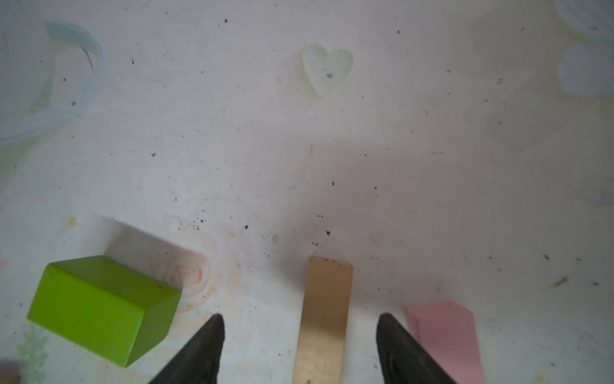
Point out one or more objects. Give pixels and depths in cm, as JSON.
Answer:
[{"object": "tan plank", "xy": [324, 319], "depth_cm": 11.5}, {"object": "pink brick", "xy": [445, 335], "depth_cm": 11.0}, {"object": "green brick", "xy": [99, 306], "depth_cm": 11.0}]

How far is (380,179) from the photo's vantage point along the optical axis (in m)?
0.133

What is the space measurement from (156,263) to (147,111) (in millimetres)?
97

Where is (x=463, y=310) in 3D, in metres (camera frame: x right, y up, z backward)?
(0.086, -0.053, -0.113)

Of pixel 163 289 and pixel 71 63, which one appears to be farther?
pixel 71 63

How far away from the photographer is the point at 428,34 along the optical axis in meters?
0.139

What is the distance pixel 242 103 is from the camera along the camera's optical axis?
0.472 ft

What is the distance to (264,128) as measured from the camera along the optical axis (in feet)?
0.464

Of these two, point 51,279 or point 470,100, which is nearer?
point 51,279

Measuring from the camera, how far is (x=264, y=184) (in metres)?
0.138

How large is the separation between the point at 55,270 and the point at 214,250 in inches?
3.10

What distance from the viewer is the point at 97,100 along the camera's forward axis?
152mm

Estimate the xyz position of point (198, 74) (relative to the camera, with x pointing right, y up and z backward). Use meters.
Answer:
(-0.071, 0.083, -0.148)

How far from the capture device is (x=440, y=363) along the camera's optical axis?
0.358 ft

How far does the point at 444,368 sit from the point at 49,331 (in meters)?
0.241

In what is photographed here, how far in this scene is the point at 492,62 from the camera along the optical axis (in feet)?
0.441

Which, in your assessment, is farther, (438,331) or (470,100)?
(470,100)

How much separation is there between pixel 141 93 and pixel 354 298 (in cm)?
19.1
